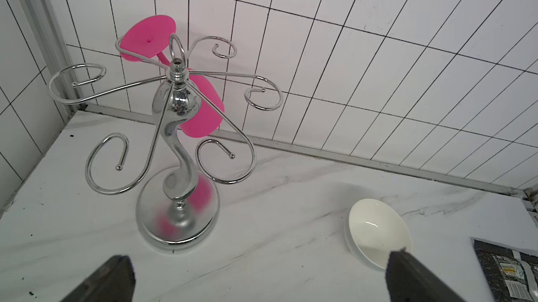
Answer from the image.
### What's the left-right separation from the fingertips to the chrome stand at (179, 202)? No need to be exact.
left by 5 inches

### how far till the fingertips are even with the chrome stand at (179, 202)
No need to be exact.
11 inches

